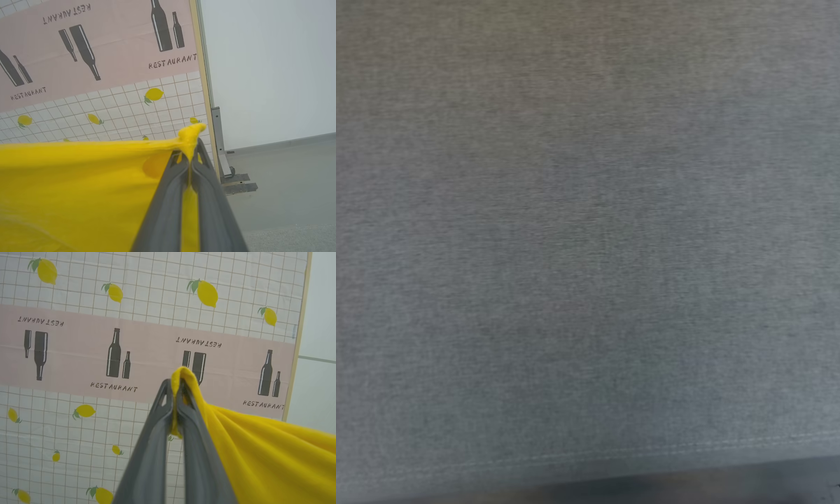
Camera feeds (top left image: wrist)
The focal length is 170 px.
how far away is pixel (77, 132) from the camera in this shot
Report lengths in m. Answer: I'd estimate 0.79 metres.
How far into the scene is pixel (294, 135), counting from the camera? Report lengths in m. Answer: It's roughly 0.85 metres from the lens.
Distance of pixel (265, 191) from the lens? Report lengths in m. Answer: Somewhere near 0.77 metres.
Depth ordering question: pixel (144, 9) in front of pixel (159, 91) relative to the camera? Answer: Yes.
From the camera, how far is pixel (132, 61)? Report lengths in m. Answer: Its depth is about 0.61 metres.
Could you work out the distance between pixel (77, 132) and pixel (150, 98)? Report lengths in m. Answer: The distance is about 0.38 metres.
